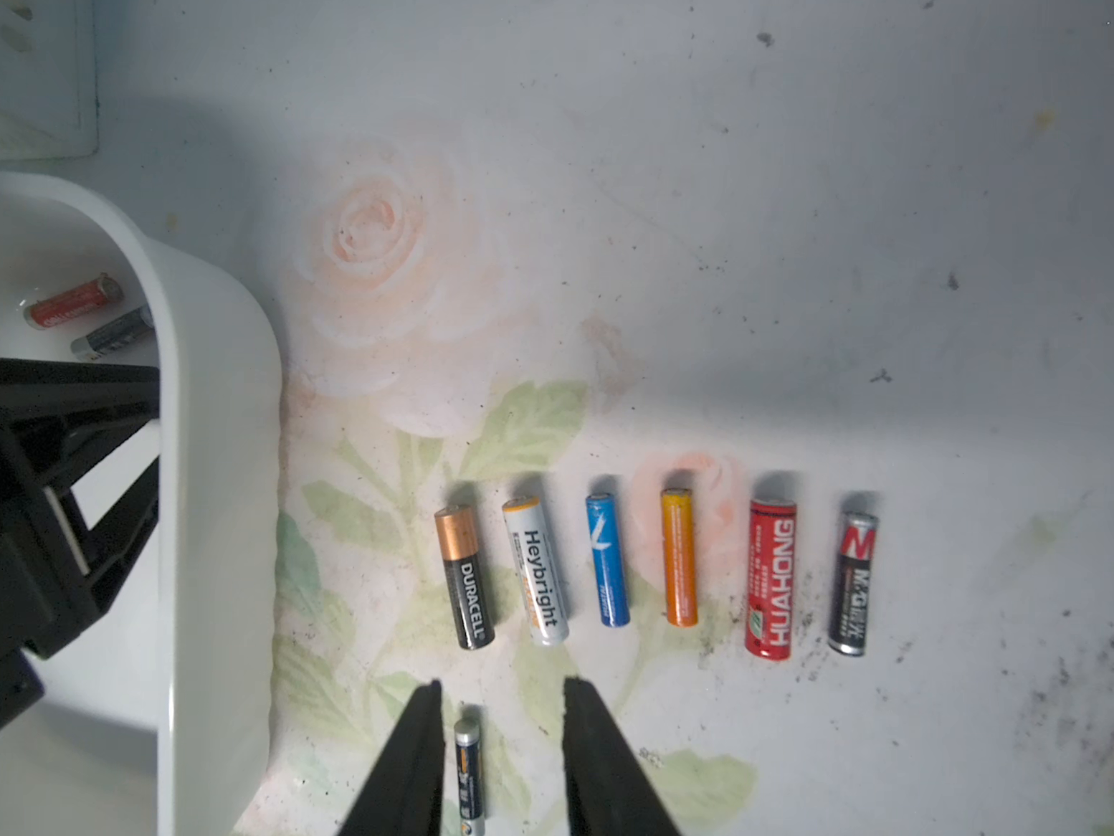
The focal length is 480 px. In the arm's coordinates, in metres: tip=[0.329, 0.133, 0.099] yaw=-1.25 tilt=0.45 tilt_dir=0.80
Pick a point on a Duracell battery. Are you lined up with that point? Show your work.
Duracell battery: pixel (458, 538)
Where the gripper would land: (537, 565)
Error right in the image ≈ -0.028 m
Error up in the image ≈ 0.007 m
Image right, in the arm's axes = (cos(yaw), sin(yaw)) = (cos(-1.25), sin(-1.25)) = (0.315, -0.949)
Image up, in the arm's axes = (-sin(yaw), cos(yaw)) = (0.949, 0.315)
Move = error right * image right + error up * image up = -0.028 * (0.315, -0.949) + 0.007 * (0.949, 0.315) = (-0.002, 0.029) m
New position = tip + move = (0.329, 0.133) + (-0.002, 0.029) = (0.327, 0.162) m
Distance to move = sqrt((-0.002)^2 + 0.029^2) = 0.029 m
Lined up (within 0.02 m)? 0.029 >= 0.02, so no
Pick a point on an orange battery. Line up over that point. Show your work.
Orange battery: pixel (678, 511)
Where the gripper would land: (537, 565)
Error right in the image ≈ 0.046 m
Error up in the image ≈ 0.019 m
Image right, in the arm's axes = (cos(yaw), sin(yaw)) = (cos(-1.25), sin(-1.25)) = (0.315, -0.949)
Image up, in the arm's axes = (-sin(yaw), cos(yaw)) = (0.949, 0.315)
Move = error right * image right + error up * image up = 0.046 * (0.315, -0.949) + 0.019 * (0.949, 0.315) = (0.033, -0.038) m
New position = tip + move = (0.329, 0.133) + (0.033, -0.038) = (0.362, 0.095) m
Distance to move = sqrt(0.033^2 + (-0.038)^2) = 0.050 m
Lined up to begin with (within 0.02 m)? 0.050 >= 0.02, so no
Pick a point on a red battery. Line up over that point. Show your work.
Red battery: pixel (90, 296)
Where the gripper would land: (537, 565)
Error right in the image ≈ -0.185 m
Error up in the image ≈ 0.092 m
Image right, in the arm's axes = (cos(yaw), sin(yaw)) = (cos(-1.25), sin(-1.25)) = (0.315, -0.949)
Image up, in the arm's axes = (-sin(yaw), cos(yaw)) = (0.949, 0.315)
Move = error right * image right + error up * image up = -0.185 * (0.315, -0.949) + 0.092 * (0.949, 0.315) = (0.029, 0.205) m
New position = tip + move = (0.329, 0.133) + (0.029, 0.205) = (0.358, 0.338) m
Distance to move = sqrt(0.029^2 + 0.205^2) = 0.207 m
Lined up to begin with (within 0.02 m)? 0.207 >= 0.02, so no
